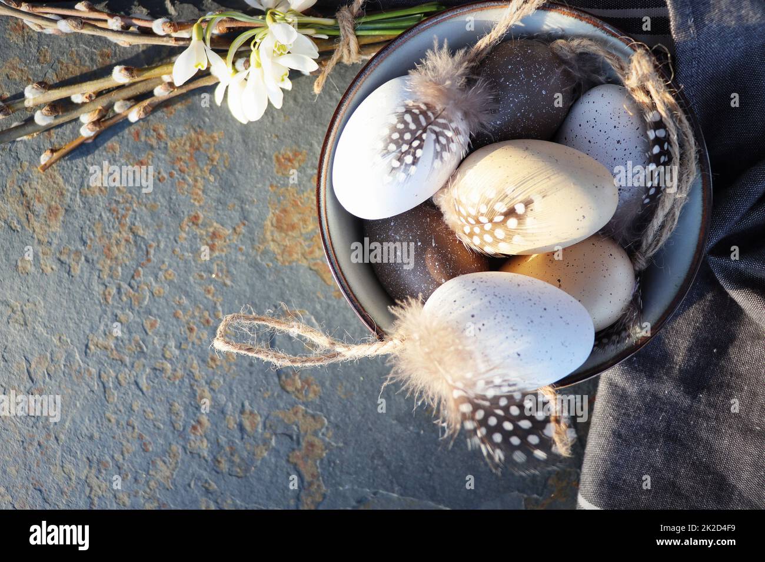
The actual length of the fluffy down feather at <473, 395> is close to 7 cm.
The speckled brown egg at <619, 150> is roughly 4 cm across.
When the pussy willow branch at <160, 100> and the twine string at <675, 127> are compared by distance to the camera, the closer is the twine string.
Width-wise, the spotted feather at <510, 430> comes in at 3 cm.
The width across the white speckled egg at <527, 198> works out to 4 cm.
Edge to edge, the fluffy down feather at <473, 395> spans 3 cm.
The overall length of the white speckled egg at <527, 198> works out to 6 cm.
